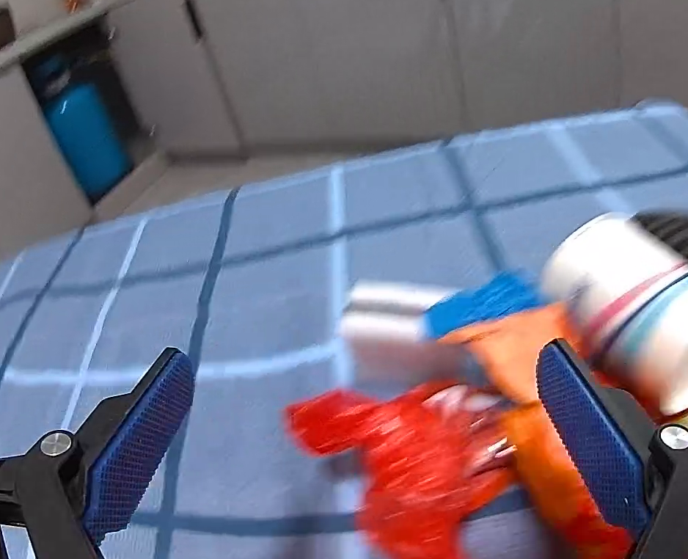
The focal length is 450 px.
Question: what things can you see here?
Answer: gripper fingers, crumpled wrappers, striped cup, checked cloth, cabinets, blue container

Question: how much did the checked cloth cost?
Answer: can't tell from the photo

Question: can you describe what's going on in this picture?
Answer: a gripper is held over a blue checked cloth with some blurry, colorful wrappers and a striped cup on it, and there are plain cabinets in the background.

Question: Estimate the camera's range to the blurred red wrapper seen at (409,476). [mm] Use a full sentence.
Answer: The distance between the camera and the blurred red wrapper seen at (409,476) comes out to 157 millimetres.

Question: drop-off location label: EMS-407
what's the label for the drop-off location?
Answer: EMS-407

